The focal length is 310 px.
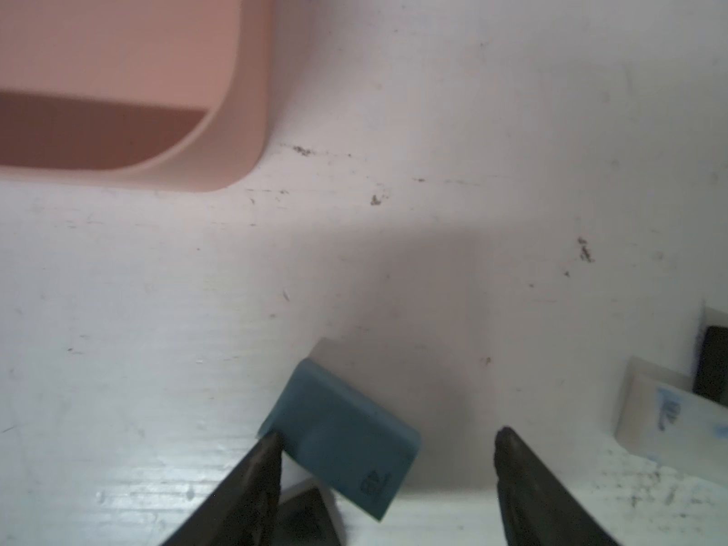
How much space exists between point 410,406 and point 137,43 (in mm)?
139

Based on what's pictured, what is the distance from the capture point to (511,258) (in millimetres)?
105

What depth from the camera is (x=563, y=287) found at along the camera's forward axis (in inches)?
4.12

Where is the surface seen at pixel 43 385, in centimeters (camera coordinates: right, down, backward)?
(-9.9, 3.2, -10.4)

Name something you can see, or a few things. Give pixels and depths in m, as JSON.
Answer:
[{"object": "blue eraser", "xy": [338, 439], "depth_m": 0.094}, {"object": "white eraser", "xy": [684, 415], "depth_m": 0.095}]

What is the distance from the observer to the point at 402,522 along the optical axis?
105 mm

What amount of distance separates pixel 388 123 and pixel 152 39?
7.7 centimetres

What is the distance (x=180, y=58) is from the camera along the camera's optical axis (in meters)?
0.101

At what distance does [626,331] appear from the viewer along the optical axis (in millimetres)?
104

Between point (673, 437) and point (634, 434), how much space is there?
11 mm

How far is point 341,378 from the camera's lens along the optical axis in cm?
10.5

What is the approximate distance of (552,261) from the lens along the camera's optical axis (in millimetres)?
105

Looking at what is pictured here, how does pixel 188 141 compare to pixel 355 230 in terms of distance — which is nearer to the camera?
pixel 188 141

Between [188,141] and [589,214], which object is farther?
[589,214]

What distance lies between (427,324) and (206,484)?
0.287ft

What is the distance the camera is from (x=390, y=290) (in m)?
0.105

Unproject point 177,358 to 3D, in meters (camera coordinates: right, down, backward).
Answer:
(-0.059, 0.026, -0.104)
